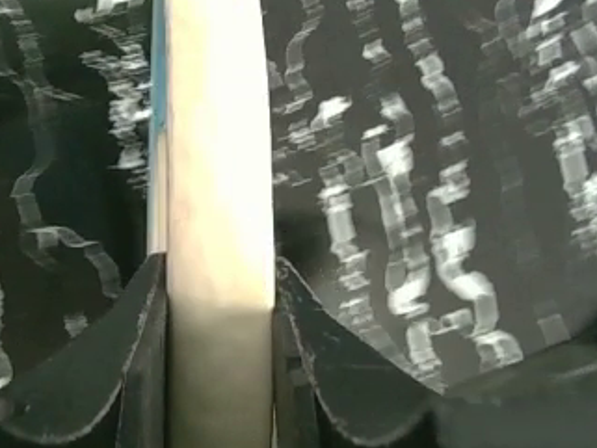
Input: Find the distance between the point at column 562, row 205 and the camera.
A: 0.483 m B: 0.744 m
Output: A
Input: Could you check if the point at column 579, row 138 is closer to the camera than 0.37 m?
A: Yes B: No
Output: B
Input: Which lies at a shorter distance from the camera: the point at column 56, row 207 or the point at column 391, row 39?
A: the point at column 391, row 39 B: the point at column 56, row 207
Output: B
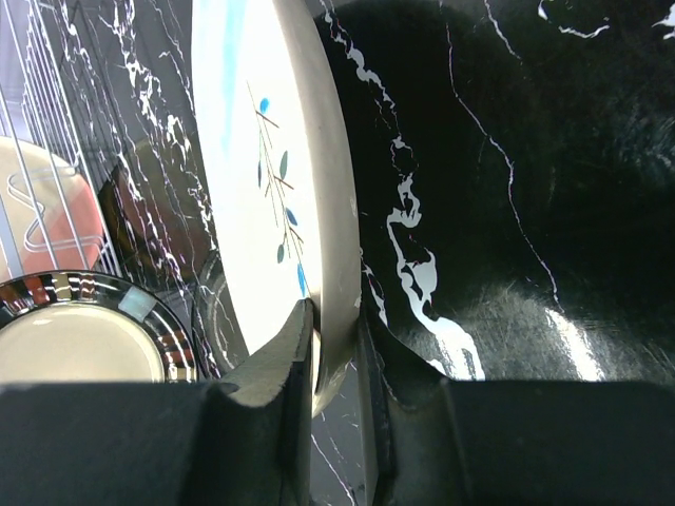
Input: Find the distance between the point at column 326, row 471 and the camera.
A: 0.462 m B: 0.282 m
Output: B
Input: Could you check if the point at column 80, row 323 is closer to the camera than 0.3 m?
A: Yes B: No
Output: B
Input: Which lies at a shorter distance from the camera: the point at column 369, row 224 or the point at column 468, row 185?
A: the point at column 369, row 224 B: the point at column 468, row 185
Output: B
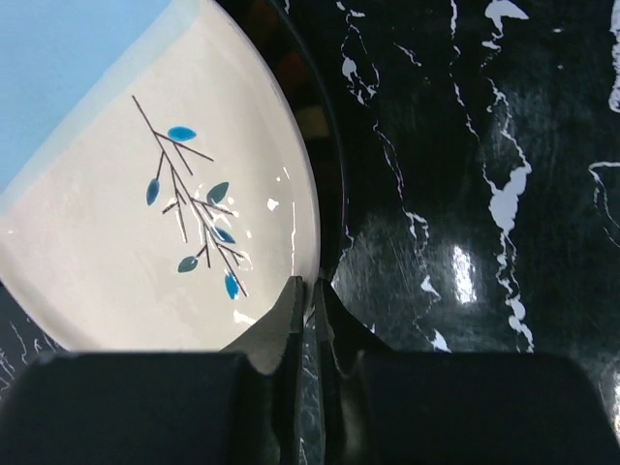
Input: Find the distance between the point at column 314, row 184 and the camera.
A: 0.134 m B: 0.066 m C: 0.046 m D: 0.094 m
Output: A
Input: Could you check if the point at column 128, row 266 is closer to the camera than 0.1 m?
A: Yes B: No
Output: B
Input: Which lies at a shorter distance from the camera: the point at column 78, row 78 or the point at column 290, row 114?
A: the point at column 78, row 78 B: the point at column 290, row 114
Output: B
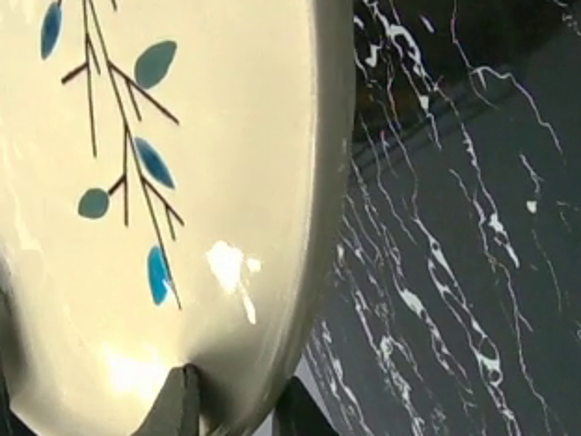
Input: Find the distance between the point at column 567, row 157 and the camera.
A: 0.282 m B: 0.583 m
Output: A
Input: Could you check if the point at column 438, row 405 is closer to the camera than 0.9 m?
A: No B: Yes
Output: B
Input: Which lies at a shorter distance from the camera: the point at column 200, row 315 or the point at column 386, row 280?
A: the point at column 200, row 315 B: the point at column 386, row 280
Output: A
